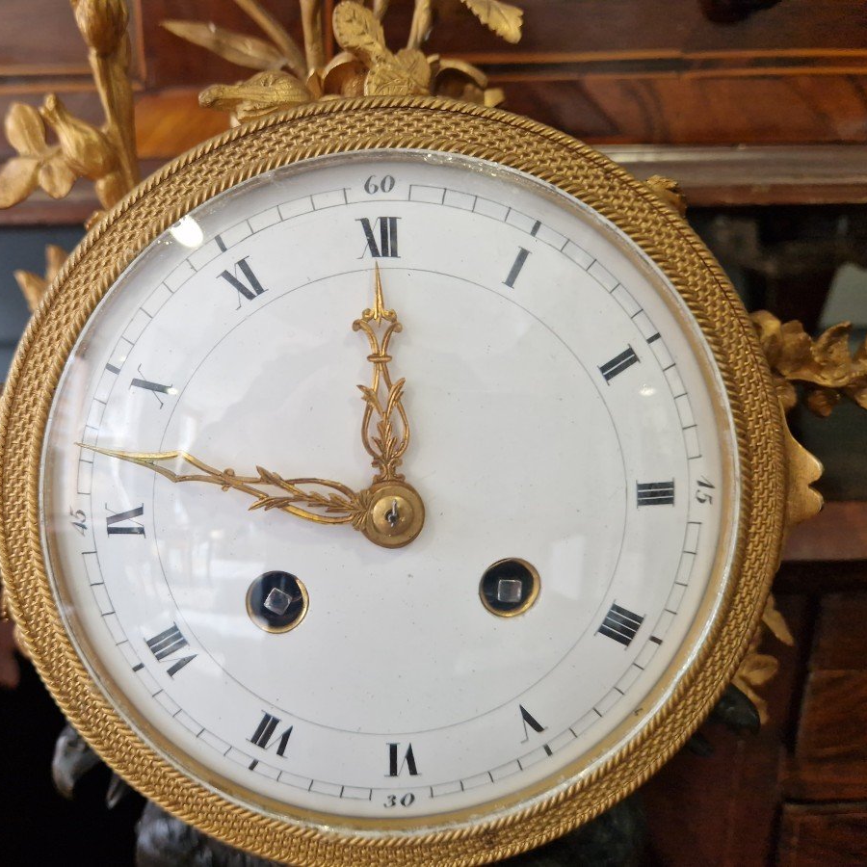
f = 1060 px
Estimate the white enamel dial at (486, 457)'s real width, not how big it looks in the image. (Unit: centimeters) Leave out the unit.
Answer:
9.0
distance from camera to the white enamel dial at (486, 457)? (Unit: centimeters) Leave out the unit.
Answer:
13.8
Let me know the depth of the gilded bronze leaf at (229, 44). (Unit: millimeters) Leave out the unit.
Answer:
152
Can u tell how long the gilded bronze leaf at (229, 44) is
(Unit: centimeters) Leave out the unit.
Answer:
1.9
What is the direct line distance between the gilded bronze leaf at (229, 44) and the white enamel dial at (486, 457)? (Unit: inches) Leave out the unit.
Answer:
2.7
